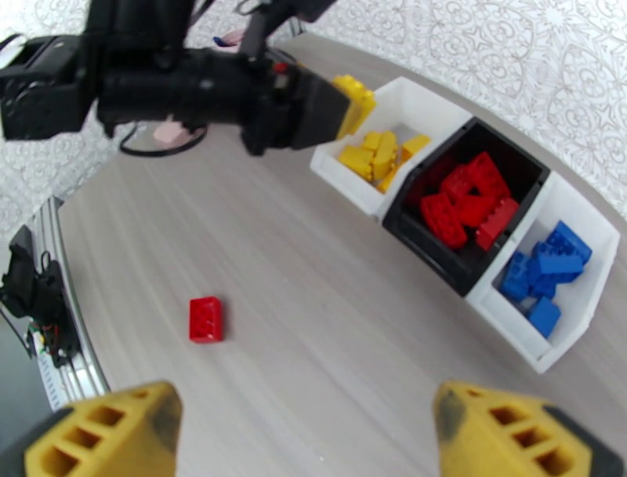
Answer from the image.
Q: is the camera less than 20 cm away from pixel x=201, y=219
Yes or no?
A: No.
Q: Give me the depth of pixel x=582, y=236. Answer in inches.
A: 11.2 in.
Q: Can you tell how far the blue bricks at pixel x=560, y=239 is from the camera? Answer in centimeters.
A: 29.8 cm.
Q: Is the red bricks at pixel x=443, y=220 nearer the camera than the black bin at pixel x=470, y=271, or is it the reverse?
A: The black bin.
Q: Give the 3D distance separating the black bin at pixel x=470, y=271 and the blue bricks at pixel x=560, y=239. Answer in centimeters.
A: 14.7 cm.
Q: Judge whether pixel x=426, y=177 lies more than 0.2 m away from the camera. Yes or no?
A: Yes.
